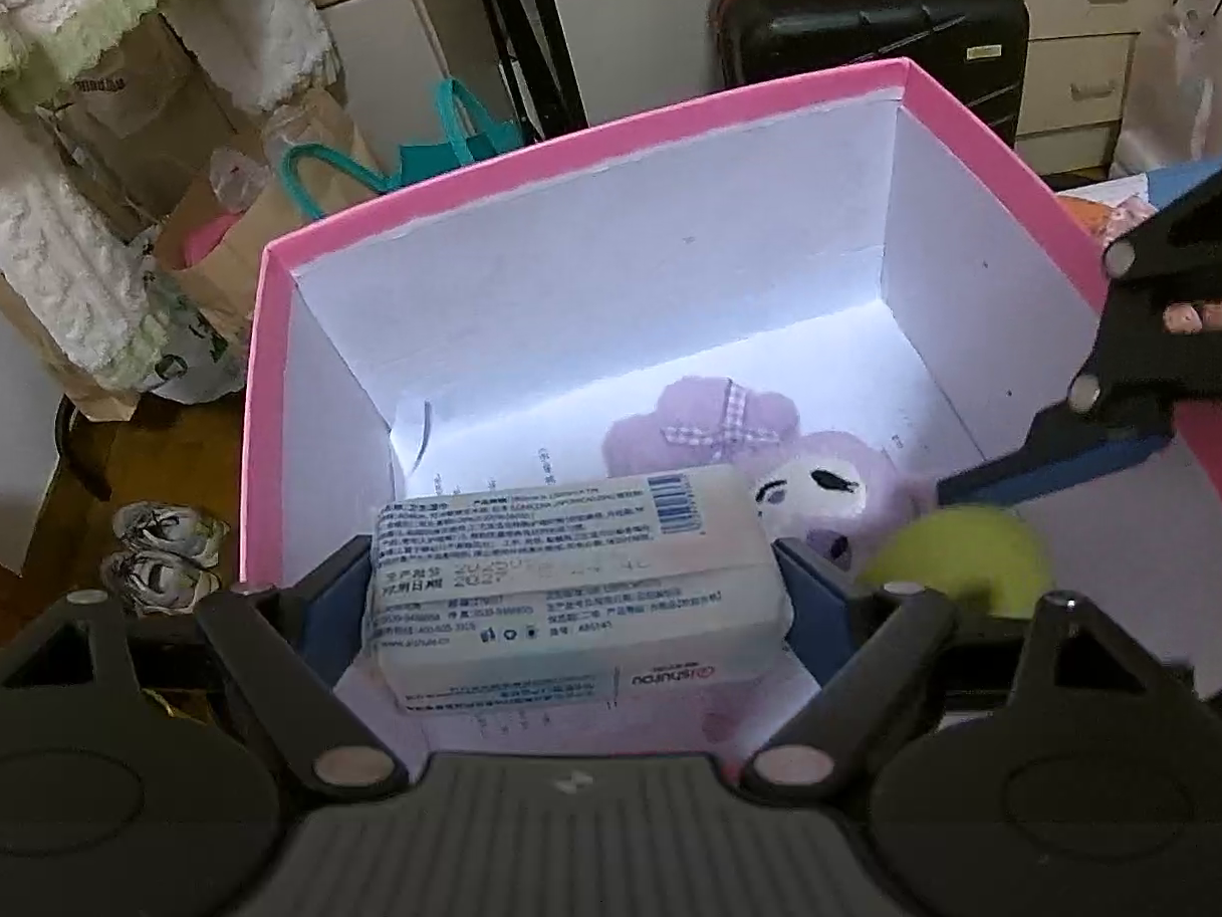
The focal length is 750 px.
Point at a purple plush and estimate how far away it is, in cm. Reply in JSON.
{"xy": [702, 422], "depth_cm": 22.5}
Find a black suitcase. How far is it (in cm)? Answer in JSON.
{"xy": [937, 10], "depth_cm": 65.4}
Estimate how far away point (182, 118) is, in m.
0.995
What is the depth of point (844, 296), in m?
0.272
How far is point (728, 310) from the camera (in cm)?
26.5
